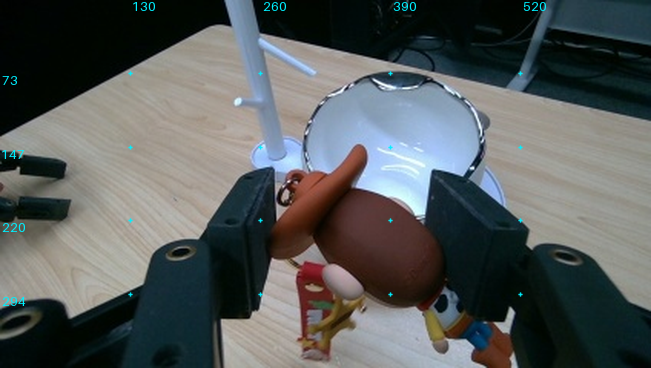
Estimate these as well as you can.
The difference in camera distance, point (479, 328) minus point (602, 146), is -26.4cm.
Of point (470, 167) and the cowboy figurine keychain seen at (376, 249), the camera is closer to the cowboy figurine keychain seen at (376, 249).
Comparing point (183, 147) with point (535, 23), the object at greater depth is point (535, 23).
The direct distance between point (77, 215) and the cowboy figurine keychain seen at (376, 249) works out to 39.0cm.
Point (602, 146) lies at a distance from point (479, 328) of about 37.0cm.
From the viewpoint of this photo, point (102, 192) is 37.1cm away.
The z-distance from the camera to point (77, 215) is 35.1cm.
